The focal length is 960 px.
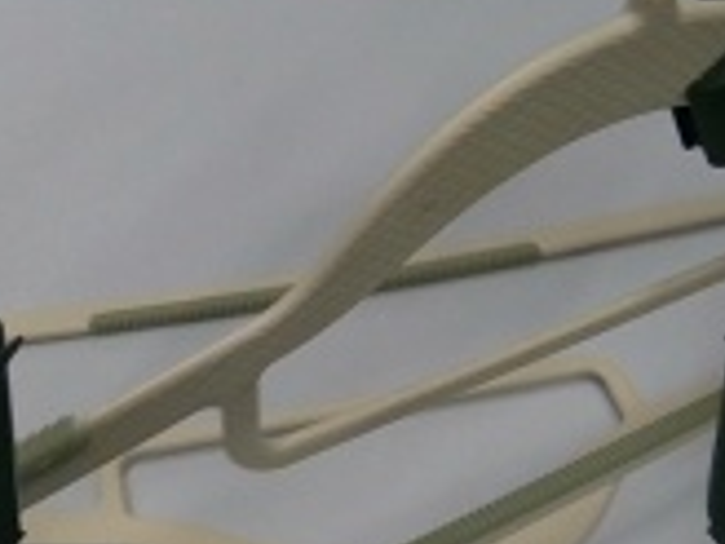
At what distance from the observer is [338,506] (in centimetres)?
25.6

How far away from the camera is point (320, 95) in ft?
1.285

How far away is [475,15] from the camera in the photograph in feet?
1.446

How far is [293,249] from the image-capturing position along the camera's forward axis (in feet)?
1.070

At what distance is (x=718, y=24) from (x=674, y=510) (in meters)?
0.141

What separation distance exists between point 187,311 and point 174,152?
0.281 ft

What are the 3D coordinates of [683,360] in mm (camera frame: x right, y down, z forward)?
(96, 27, 302)

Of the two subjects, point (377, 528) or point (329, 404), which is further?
point (329, 404)

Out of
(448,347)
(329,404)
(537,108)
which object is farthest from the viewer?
(448,347)

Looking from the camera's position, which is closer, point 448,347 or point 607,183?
point 448,347

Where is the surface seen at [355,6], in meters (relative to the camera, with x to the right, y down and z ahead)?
(-0.004, -0.120, 0.443)

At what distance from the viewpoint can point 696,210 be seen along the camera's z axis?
0.349 metres

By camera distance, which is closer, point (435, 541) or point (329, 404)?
point (435, 541)

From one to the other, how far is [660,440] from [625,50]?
0.146 m

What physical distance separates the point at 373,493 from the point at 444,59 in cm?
21.7

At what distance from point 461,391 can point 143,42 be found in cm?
22.3

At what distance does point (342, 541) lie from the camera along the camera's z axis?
0.249 meters

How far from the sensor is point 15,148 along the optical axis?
1.175ft

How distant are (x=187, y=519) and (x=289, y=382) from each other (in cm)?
5.4

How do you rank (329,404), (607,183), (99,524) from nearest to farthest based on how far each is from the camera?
(99,524) < (329,404) < (607,183)

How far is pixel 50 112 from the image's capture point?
0.374 m

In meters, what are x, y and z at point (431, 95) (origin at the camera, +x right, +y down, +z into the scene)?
(0.026, -0.071, 0.395)

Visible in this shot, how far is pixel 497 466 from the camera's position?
10.59 inches
